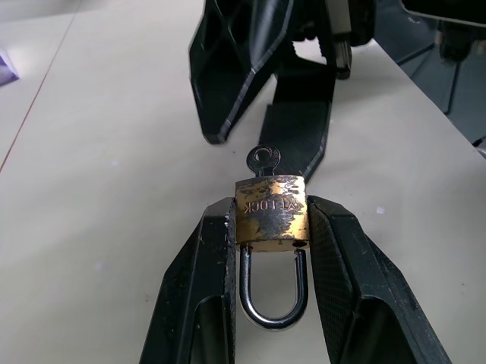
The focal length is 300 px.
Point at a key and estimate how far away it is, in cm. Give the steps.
Location: (263, 159)
Opposite edges: (246, 160), (279, 160)
Size in the image = 279 - 246 = 33 px
Real size ~ 1.2 cm
Distance = focal length * real size / size in the image = 300 * 1.2 / 33 = 10.9 cm
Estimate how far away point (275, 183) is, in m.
0.096
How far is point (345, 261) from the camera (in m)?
0.065
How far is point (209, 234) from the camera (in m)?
0.072
